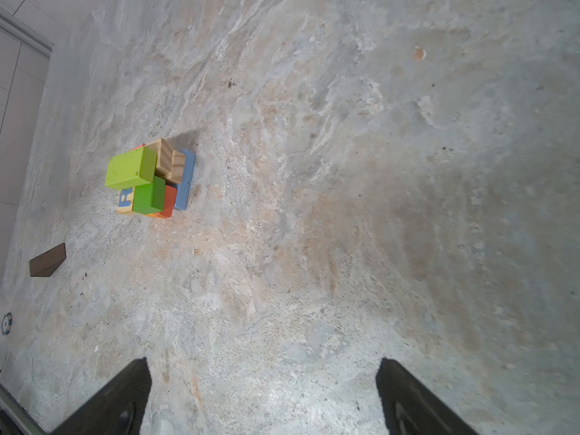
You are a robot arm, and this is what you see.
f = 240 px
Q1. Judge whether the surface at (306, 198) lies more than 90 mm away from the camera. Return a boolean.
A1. True

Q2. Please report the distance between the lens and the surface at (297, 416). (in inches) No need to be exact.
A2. Around 7 in.

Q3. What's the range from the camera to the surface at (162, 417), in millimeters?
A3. About 219 mm.

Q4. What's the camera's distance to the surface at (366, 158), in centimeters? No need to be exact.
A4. Approximately 19 cm.

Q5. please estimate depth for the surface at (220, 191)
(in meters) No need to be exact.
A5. The surface at (220, 191) sits about 0.25 m away.

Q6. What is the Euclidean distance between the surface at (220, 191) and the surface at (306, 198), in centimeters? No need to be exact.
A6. Best guess: 10 cm.

